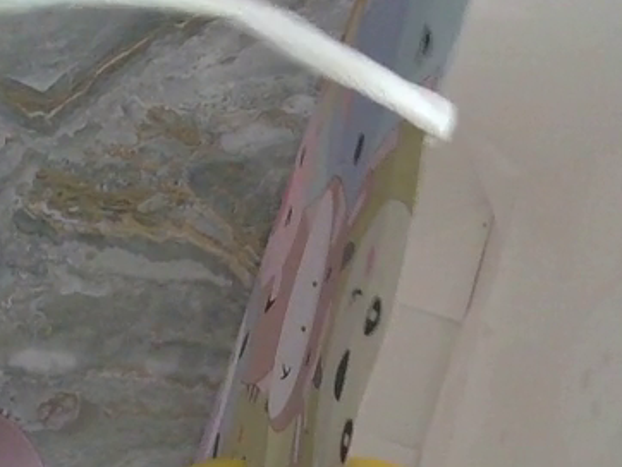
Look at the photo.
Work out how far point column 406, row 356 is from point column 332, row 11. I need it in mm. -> 192 mm or so.
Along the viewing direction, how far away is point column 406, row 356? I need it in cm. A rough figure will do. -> Estimated at 36 cm.
